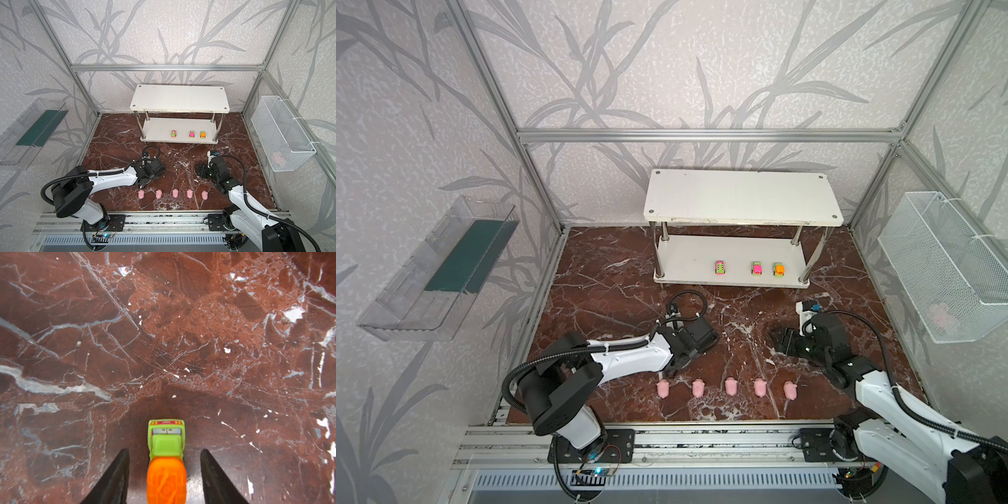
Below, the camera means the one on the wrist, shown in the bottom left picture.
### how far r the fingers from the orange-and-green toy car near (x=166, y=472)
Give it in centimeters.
0.8 cm

